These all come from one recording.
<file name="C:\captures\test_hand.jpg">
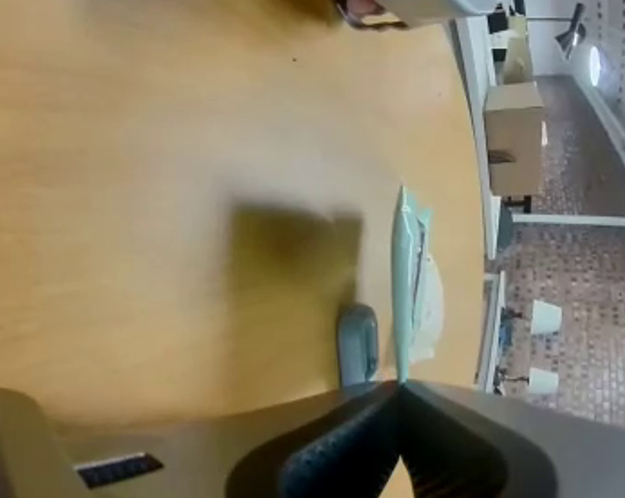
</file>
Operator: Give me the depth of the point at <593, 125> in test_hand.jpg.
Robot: 241.9 centimetres
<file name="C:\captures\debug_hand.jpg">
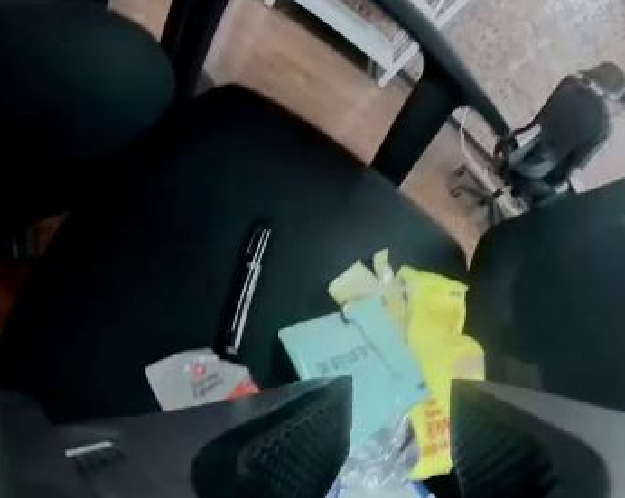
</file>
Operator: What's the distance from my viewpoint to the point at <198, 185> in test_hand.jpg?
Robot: 10.0 centimetres
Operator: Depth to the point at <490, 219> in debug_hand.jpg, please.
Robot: 157.1 centimetres
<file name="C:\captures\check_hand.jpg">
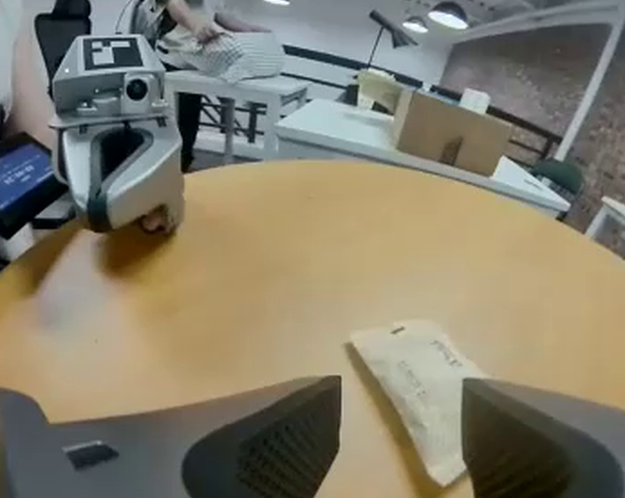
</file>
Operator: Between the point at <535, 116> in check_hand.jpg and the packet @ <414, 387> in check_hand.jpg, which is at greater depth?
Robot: the point at <535, 116> in check_hand.jpg
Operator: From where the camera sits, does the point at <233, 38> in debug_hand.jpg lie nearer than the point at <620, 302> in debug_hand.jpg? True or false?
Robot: false
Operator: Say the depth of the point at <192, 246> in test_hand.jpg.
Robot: 10.0 centimetres
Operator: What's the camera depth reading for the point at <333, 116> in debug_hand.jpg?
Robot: 125.9 centimetres
